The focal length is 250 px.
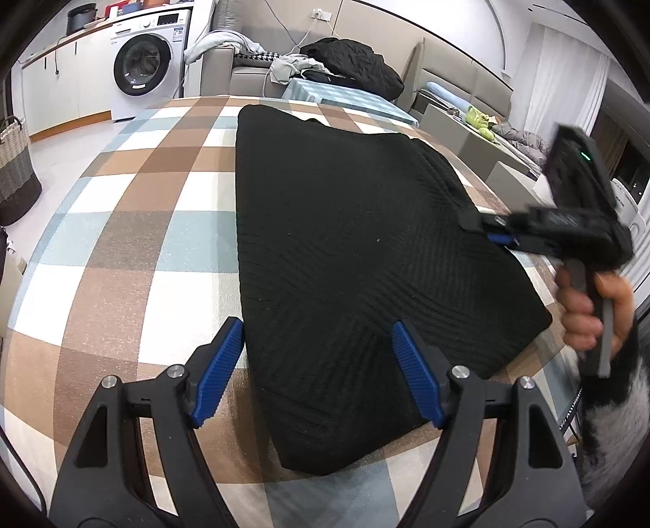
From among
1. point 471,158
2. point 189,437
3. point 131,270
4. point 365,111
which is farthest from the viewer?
point 365,111

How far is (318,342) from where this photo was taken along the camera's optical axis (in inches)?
5.58

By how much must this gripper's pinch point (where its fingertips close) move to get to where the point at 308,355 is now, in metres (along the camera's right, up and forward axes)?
(-0.005, -0.021, 0.004)

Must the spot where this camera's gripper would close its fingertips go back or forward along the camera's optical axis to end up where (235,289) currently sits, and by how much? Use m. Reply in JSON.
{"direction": "forward", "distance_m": 0.046}

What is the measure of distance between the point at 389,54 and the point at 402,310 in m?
3.338

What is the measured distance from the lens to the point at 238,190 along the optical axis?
0.727ft

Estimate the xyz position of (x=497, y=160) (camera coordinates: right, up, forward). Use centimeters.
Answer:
(83.2, 44.7, 88.8)

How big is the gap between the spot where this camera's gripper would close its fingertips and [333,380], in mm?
35

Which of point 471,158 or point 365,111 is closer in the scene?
point 471,158

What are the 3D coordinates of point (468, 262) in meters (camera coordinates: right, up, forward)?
(0.151, -0.006, 0.222)

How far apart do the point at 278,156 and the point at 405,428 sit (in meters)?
0.285

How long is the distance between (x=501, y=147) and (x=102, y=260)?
141.8 cm

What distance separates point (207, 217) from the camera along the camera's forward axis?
218 millimetres

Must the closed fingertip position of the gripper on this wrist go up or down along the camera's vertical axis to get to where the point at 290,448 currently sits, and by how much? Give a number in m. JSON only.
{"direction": "down", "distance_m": 0.058}

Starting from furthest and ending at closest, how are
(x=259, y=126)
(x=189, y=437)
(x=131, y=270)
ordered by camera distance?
1. (x=259, y=126)
2. (x=131, y=270)
3. (x=189, y=437)

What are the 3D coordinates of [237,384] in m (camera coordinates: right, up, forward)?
(-0.048, -0.077, 0.132)

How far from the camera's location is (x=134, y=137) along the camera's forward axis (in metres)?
0.301

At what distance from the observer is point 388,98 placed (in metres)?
1.760

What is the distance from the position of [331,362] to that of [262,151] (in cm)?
24.2

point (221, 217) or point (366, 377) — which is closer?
point (366, 377)

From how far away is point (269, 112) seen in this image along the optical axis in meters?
0.371

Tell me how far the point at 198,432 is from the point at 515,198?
775 mm

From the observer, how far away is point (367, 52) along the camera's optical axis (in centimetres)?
162.0

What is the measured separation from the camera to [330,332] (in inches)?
5.83

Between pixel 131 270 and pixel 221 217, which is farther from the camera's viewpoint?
pixel 221 217

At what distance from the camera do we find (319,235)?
205 mm

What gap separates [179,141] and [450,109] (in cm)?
138.1
